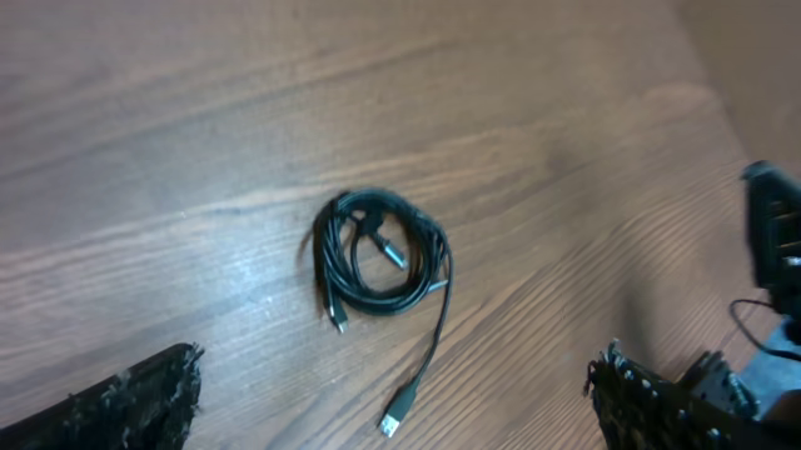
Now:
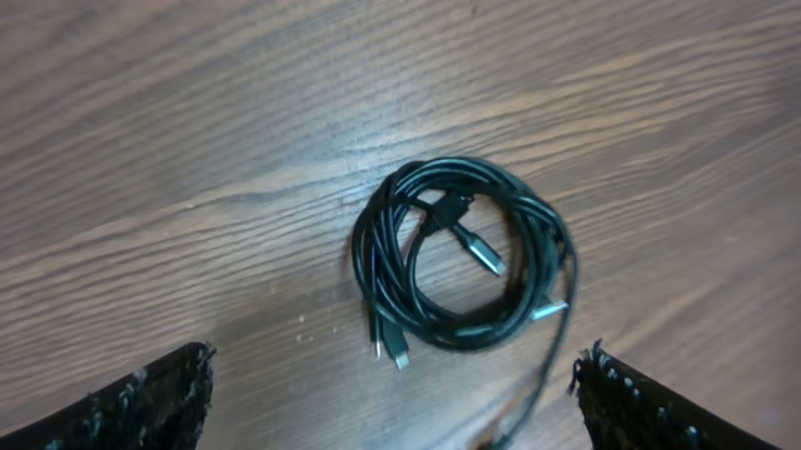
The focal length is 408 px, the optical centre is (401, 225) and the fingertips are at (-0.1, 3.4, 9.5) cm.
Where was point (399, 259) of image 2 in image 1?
[343, 253]
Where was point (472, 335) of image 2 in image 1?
[391, 303]
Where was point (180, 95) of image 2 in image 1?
[177, 137]
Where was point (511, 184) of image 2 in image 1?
[409, 207]
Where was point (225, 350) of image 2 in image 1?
[211, 325]
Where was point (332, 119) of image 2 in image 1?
[288, 161]
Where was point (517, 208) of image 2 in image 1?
[414, 222]
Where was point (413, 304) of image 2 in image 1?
[357, 281]
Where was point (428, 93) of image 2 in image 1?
[352, 148]
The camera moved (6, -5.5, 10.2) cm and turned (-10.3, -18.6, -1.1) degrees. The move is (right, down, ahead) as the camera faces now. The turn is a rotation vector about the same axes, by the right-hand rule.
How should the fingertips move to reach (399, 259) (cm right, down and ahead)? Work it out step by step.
In image 1: (343, 253)
Lens distortion: small
Without the rotation = (343, 253) rotated by (10.3, 18.6, 1.1) degrees = (477, 179)
Parallax in y = 179 − 259 = -80 px
Pixels from centre = 179 − 225 = -46 px
Depth = (focal length × move down − pixels from centre × move ahead) / parallax = (408 × (-5.5) − (-46) × 10.2) / (-80) = (-2244 − (-469.2)) / (-80) = -1774.8 / (-80) = 22.2 cm
Right of the camera = (x − centre x) × depth / focal length = (399 − 401) × 22.2 / 408 = -0.1 cm
Down from the camera = (y − centre y) × depth / focal length = (259 − 225) × 22.2 / 408 = 1.8 cm
Offset = (right, down, depth) − fingertips = (-0.1, 1.8, 22.2) − (-0.1, 3.4, 9.5) = (0.0, -1.6, 12.7) cm
Would the fingertips close on that exact spot? no
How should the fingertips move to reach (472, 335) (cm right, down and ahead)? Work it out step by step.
In image 1: (391, 303)
Lens distortion: small
Without the rotation = (391, 303) rotated by (10.3, 18.6, 1.1) degrees = (526, 231)
Parallax in y = 231 − 335 = -104 px
Pixels from centre = 231 − 225 = 6 px
Depth = (focal length × move down − pixels from centre × move ahead) / parallax = (408 × (-5.5) − 6 × 10.2) / (-104) = (-2244 − 61.2) / (-104) = -2305.2 / (-104) = 22.2 cm
Right of the camera = (x − centre x) × depth / focal length = (472 − 401) × 22.2 / 408 = 3.9 cm
Down from the camera = (y − centre y) × depth / focal length = (335 − 225) × 22.2 / 408 = 6.0 cm
Offset = (right, down, depth) − fingertips = (3.9, 6.0, 22.2) − (-0.1, 3.4, 9.5) = (4.0, 2.6, 12.7) cm
Would the fingertips close on that exact spot? no
